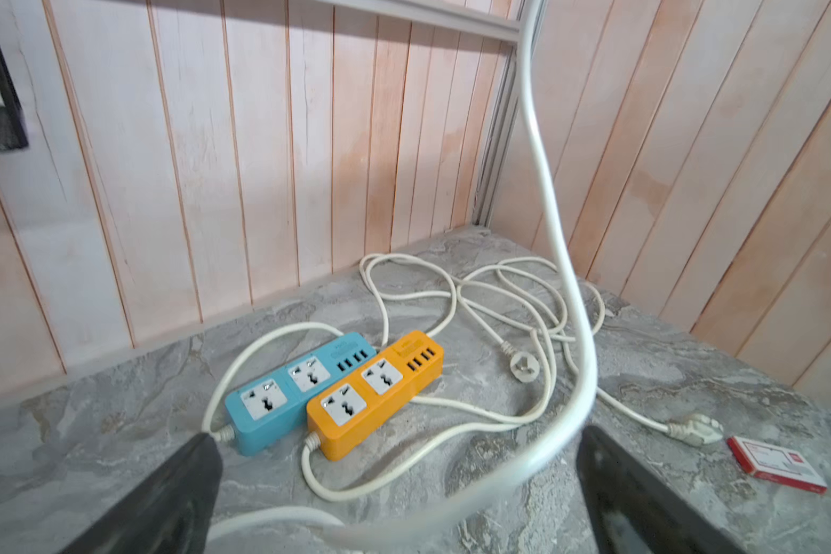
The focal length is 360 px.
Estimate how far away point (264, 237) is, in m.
0.510
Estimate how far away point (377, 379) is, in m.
0.374
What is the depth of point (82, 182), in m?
0.351
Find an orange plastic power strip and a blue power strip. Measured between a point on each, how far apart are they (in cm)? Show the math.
Orange plastic power strip: at (353, 405), depth ≈ 34.8 cm
Blue power strip: at (264, 405), depth ≈ 34.4 cm
Gap across the image ≈ 8.4 cm
Depth gap = 34.8 - 34.4 = 0.4 cm
Straight-line distance = √(gap across the image² + depth gap²) = √(8.4² + 0.4²) = 8.4 cm
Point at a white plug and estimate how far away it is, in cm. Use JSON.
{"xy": [698, 430], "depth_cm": 39.4}
